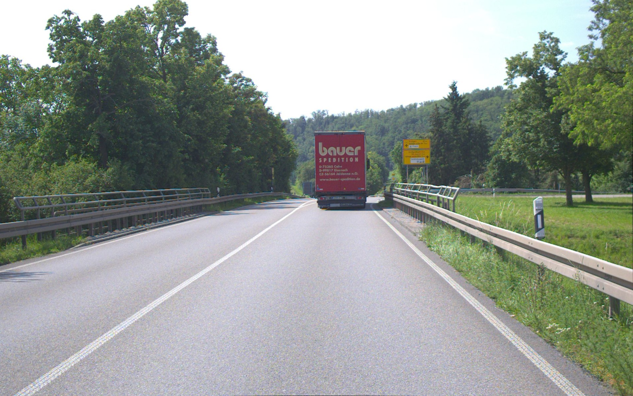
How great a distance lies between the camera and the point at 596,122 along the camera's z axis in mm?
62018

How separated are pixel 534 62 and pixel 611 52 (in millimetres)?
14791

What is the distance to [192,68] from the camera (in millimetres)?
69369

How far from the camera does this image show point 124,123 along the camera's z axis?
57.2 meters

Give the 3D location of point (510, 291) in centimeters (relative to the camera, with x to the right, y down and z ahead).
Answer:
(254, 125, 1459)

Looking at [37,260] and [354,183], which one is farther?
[354,183]

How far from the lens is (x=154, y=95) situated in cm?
5874

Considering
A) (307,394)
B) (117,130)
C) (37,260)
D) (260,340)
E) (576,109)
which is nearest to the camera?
(307,394)

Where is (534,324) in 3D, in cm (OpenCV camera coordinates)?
(229, 134, 1175)

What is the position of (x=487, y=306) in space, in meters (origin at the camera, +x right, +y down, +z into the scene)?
(2.09, 1.35, 13.61)

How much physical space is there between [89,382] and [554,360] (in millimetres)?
3876

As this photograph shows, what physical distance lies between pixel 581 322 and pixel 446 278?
6771 millimetres

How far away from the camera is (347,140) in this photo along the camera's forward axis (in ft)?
184

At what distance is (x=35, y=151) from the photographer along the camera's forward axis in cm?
5942

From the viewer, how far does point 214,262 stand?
21.0m

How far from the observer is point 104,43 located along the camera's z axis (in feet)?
196

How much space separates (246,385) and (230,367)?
2.95 feet

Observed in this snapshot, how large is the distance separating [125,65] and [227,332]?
48.7 metres

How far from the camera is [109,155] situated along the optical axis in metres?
58.9

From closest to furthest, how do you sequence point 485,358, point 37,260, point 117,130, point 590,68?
point 485,358
point 37,260
point 117,130
point 590,68

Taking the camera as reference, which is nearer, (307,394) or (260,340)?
(307,394)

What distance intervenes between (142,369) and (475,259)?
11106 mm

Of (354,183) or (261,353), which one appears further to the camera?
(354,183)
